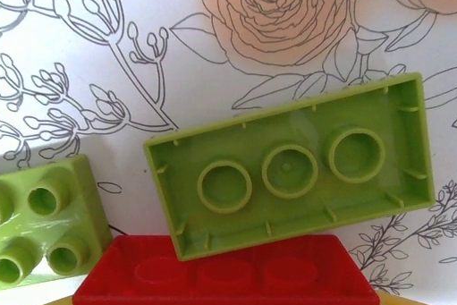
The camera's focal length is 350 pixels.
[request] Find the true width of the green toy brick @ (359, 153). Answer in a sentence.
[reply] That'd be about 31 millimetres.
